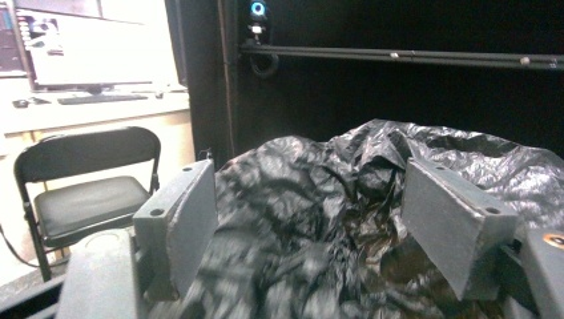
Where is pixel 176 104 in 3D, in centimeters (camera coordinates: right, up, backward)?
(-65.2, 34.2, -177.3)

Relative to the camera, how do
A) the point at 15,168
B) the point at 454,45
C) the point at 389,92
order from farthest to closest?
the point at 389,92 > the point at 454,45 > the point at 15,168

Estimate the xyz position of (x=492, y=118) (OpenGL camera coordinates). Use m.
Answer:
(0.762, 0.148, -1.036)

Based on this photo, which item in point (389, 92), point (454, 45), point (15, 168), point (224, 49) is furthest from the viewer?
point (224, 49)

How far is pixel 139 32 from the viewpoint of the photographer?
1807 millimetres

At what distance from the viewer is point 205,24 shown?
4.749ft

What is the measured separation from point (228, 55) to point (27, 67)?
101.2cm

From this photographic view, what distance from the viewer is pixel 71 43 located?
1.559 m

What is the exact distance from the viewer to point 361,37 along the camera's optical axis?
1.241 m

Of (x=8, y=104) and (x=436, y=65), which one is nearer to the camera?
(x=436, y=65)

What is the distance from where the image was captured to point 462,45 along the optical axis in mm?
1026

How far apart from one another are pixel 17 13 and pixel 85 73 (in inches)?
14.15

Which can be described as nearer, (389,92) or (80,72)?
(389,92)

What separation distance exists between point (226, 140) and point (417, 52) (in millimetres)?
1124

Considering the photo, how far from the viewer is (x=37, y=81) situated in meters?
1.495

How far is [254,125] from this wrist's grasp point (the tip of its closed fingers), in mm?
1676

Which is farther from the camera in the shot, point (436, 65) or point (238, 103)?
point (238, 103)

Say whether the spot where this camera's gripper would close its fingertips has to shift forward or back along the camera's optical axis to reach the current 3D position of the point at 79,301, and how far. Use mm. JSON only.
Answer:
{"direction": "back", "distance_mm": 64}

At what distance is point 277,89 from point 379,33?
0.606 metres

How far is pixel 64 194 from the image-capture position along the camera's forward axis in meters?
1.214

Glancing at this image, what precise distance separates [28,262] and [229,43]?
1393 mm

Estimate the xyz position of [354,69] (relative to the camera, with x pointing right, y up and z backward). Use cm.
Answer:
(32.4, 40.4, -129.3)

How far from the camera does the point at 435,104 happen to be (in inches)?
44.59

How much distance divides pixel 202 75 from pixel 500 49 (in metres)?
1.297

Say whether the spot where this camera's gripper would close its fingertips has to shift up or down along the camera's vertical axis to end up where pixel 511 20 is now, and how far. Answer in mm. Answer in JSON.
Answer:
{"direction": "up", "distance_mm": 462}

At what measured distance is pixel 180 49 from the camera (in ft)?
6.703

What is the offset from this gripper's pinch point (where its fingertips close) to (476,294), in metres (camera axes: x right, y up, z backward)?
(0.040, -0.027, 0.040)
